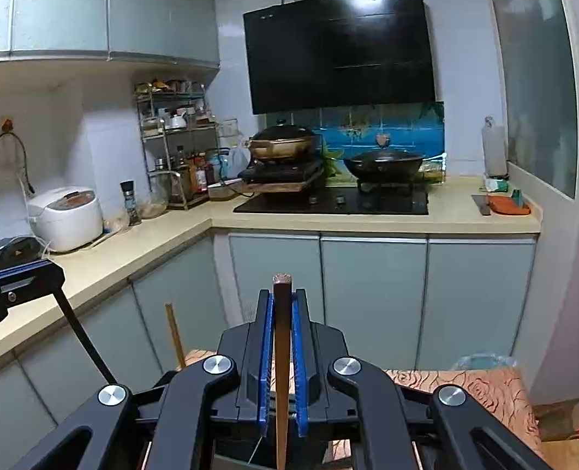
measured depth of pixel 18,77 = 0.8 m
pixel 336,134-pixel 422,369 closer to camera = pixel 422,369
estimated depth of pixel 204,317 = 1.3 m
